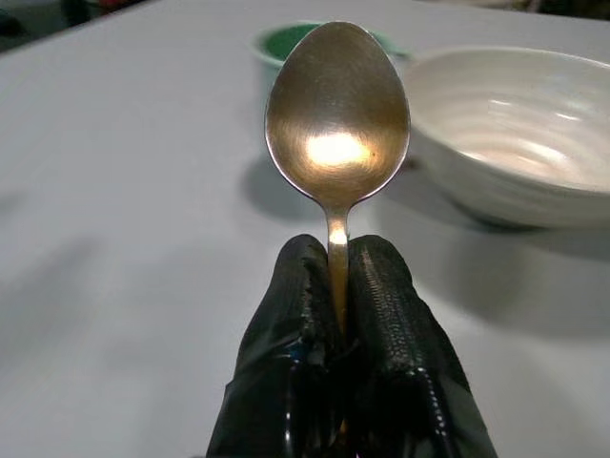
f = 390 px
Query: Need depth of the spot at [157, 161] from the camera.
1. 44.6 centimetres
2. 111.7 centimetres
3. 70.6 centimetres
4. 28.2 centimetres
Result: 4. 28.2 centimetres
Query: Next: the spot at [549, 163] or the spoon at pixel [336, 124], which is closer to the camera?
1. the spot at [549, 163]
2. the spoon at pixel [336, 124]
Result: 2. the spoon at pixel [336, 124]
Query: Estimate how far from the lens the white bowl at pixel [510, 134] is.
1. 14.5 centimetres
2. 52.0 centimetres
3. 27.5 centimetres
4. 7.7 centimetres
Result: 3. 27.5 centimetres
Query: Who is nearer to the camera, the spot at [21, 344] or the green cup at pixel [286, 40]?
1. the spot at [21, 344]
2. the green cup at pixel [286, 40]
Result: 1. the spot at [21, 344]
